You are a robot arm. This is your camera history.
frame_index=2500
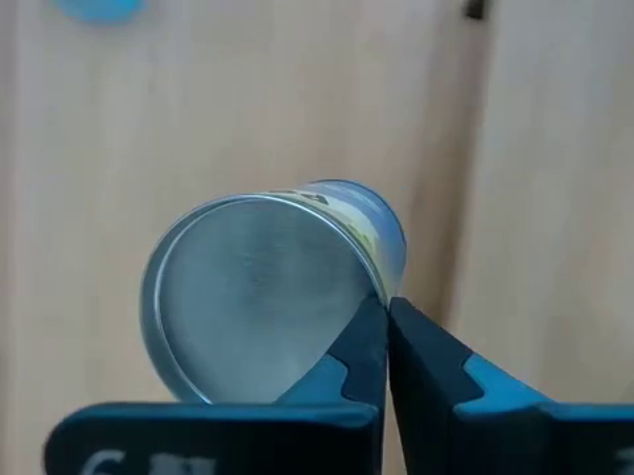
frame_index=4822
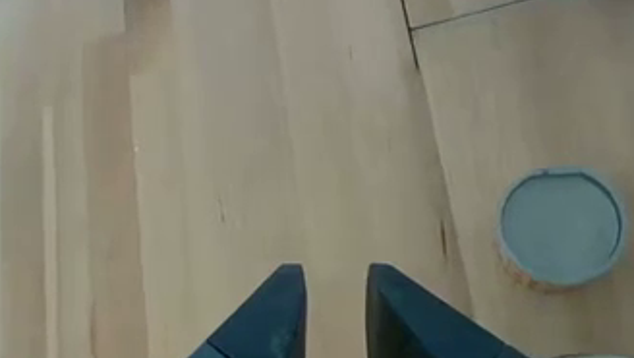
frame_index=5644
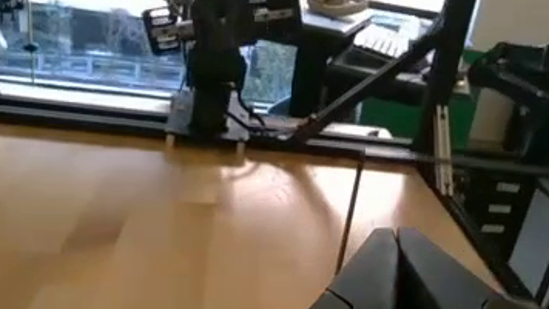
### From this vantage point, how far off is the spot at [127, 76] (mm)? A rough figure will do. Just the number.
3189

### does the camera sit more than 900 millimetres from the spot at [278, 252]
No.

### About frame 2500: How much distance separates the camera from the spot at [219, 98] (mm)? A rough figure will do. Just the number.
254

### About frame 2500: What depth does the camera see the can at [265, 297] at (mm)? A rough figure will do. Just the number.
120

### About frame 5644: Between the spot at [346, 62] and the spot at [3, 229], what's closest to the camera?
spot at [3, 229]

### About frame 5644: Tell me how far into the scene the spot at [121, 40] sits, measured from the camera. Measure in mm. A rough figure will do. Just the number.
3112

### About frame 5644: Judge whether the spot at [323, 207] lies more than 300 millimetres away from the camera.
Yes.

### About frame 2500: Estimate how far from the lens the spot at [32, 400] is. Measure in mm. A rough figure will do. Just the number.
272

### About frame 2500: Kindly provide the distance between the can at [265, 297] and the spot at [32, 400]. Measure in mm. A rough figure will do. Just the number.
238

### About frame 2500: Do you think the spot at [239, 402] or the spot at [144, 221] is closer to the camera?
spot at [239, 402]

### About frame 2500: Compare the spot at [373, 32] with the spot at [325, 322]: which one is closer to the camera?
spot at [325, 322]

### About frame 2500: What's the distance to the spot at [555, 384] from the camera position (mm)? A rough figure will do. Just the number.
232

